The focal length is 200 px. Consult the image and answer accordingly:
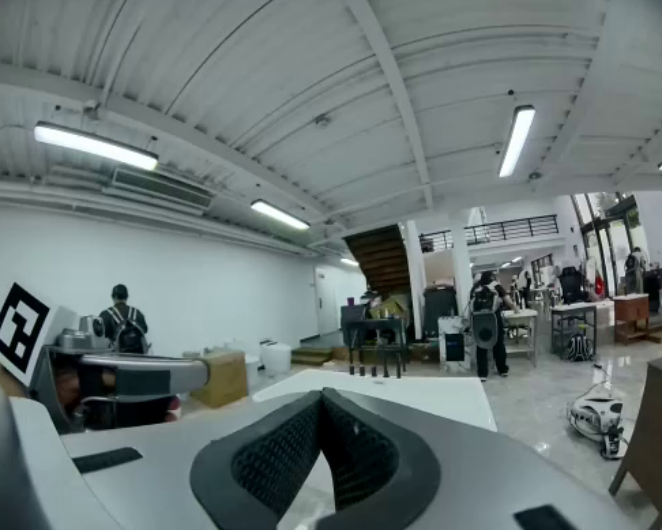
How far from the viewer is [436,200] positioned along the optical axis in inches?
136.85

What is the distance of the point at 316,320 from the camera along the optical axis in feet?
18.13

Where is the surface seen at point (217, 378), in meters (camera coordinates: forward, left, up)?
(2.078, 1.401, -1.356)

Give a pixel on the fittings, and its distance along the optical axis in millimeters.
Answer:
[379, 382], 1398 millimeters

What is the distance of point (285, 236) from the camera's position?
15.388ft

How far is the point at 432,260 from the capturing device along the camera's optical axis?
4.96 m

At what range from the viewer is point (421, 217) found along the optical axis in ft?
12.04

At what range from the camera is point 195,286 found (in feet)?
9.39

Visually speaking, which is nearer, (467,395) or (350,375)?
(467,395)

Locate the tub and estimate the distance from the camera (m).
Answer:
[275,359], 3.417 m

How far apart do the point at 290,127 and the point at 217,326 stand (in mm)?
3027

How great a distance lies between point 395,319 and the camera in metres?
3.17

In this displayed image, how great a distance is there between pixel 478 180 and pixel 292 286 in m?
4.32

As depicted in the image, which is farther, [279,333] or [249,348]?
[279,333]

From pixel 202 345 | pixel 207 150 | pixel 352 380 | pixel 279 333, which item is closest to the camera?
pixel 352 380

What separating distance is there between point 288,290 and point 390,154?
3.54 m

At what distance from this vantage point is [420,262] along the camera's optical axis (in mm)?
4853

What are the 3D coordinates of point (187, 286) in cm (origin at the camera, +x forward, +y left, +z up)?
(273.9, 219.2, -28.1)

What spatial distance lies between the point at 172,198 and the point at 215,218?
4.381 ft
